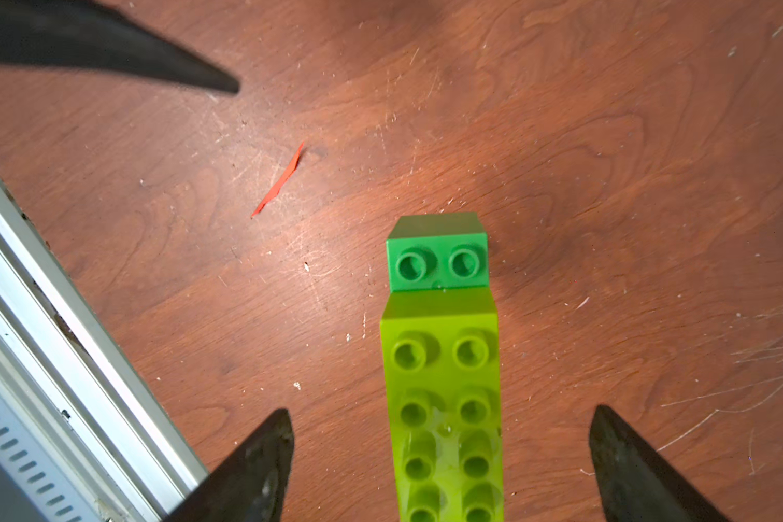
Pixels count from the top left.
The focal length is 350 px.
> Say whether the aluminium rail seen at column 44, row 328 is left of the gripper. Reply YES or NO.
YES.
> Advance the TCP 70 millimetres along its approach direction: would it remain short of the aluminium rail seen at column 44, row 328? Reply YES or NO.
YES.
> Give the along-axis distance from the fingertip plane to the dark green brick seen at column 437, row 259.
Still 33 millimetres.
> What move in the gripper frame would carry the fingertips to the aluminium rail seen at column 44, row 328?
Move the gripper 300 millimetres left, 90 millimetres down and 136 millimetres forward.
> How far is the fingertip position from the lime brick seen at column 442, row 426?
Close to 6 millimetres.
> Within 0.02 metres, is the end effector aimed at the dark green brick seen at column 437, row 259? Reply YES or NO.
NO.
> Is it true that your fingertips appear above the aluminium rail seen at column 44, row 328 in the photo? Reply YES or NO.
NO.
